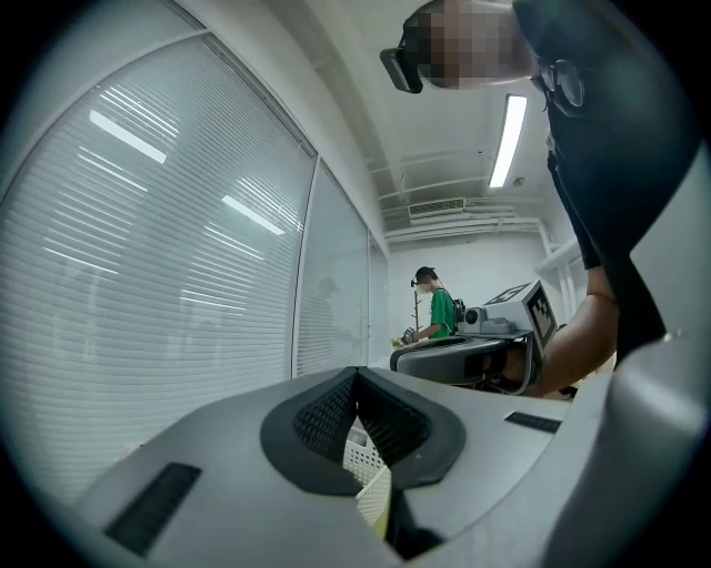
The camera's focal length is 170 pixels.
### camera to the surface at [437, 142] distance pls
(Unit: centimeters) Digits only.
165.0

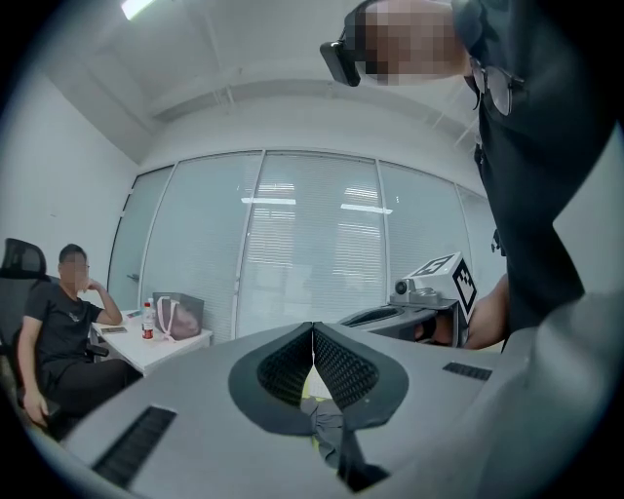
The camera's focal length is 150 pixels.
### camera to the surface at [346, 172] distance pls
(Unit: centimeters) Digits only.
122.5

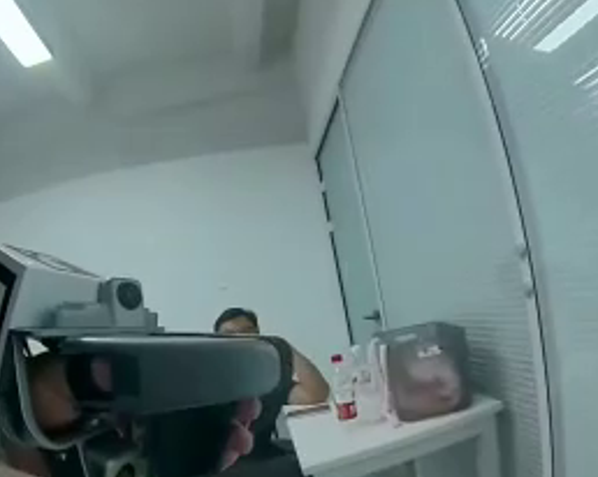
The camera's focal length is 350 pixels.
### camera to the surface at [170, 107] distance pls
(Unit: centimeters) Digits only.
304.9

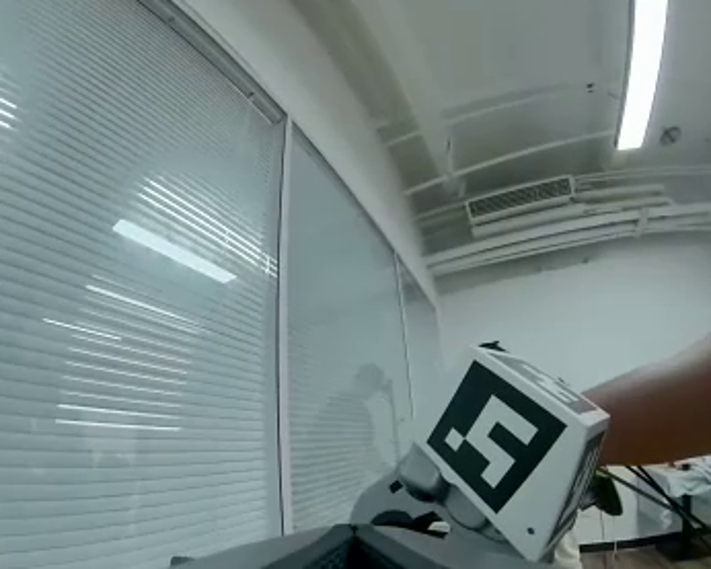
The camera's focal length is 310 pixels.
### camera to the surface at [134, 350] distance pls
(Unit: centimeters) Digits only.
44.8

